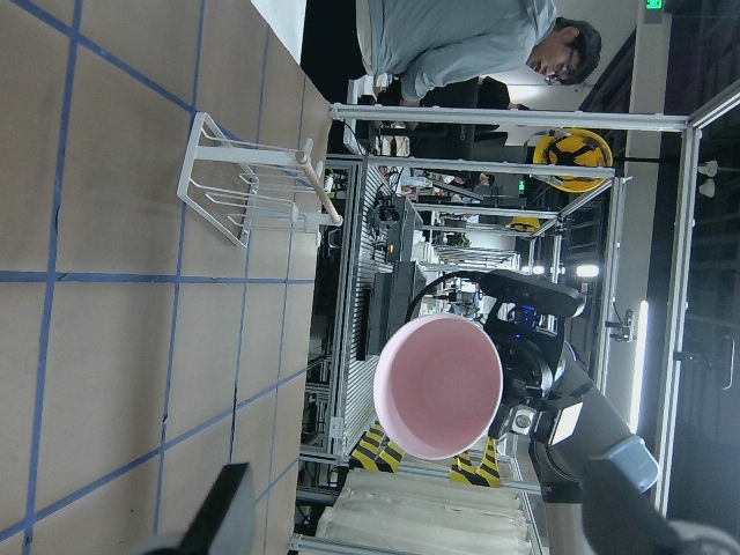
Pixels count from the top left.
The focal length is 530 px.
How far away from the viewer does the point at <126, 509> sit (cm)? About 67.8 cm.
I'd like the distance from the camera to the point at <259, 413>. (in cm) About 111.5 cm.
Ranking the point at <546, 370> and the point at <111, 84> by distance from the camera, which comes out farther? The point at <111, 84>.
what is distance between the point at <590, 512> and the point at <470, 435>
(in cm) About 19.3 cm.
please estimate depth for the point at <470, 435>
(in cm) About 33.1 cm.
